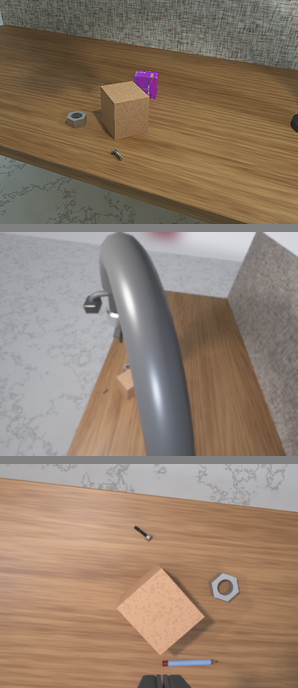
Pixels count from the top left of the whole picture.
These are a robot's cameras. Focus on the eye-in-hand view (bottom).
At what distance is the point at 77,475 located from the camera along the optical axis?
1177 millimetres

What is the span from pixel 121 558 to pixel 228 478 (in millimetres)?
955

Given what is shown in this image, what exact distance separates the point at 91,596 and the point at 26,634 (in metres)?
0.118

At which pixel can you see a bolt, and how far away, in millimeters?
(143, 533), 420 millimeters

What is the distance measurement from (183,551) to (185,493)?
0.842m

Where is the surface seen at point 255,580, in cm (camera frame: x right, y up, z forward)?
(17.1, -0.8, 44.4)

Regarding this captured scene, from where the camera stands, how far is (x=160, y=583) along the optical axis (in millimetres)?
348

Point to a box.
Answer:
(158, 609)

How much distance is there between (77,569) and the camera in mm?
429

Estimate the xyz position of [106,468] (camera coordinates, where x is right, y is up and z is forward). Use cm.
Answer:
(-18.0, 45.5, 117.9)

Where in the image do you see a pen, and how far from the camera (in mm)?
[187,662], 444 mm

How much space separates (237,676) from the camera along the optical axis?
460 millimetres

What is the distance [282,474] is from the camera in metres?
1.217

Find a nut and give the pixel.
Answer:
[231,588]

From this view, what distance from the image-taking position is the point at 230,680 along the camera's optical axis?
18.11 inches

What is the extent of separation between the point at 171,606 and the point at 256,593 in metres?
0.173

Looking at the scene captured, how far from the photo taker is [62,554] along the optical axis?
1.395 feet

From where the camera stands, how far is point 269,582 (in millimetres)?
446
